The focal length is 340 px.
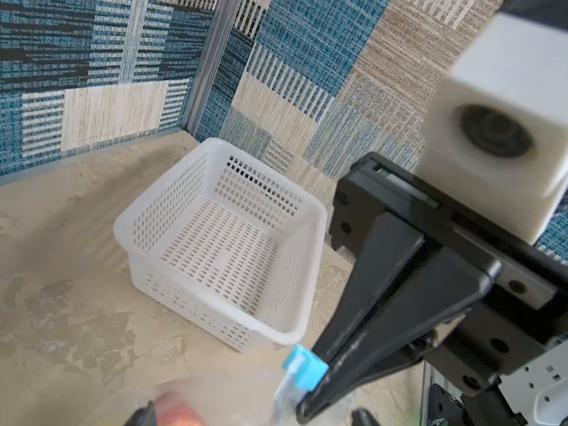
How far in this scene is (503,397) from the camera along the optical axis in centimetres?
44.2

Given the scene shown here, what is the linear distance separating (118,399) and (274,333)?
0.611 ft

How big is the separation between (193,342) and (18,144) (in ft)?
1.32

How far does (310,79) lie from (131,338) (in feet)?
1.91

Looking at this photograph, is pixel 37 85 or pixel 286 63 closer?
pixel 37 85

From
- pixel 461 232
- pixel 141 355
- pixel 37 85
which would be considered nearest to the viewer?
pixel 461 232

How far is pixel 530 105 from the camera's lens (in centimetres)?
8.0

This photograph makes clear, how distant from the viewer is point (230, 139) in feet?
2.85

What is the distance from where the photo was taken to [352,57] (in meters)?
0.69

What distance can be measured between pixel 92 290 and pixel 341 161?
21.71 inches

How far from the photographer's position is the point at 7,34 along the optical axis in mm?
417

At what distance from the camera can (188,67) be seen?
78.1 cm

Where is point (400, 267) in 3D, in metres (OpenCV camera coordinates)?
(0.045, 0.020, 0.137)

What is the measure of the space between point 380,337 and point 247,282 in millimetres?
465

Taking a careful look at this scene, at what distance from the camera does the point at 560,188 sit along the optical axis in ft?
0.35

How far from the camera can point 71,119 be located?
0.57 m

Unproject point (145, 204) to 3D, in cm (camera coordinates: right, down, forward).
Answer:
(-18.6, -1.1, 44.2)

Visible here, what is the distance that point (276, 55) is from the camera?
2.469 feet

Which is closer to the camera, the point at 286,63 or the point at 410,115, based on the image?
the point at 410,115

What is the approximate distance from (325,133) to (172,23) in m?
0.37

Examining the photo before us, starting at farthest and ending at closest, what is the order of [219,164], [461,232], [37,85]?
[219,164] > [37,85] > [461,232]

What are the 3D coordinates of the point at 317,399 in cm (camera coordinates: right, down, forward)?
(1.1, 6.3, 12.0)

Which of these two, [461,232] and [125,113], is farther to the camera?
[125,113]
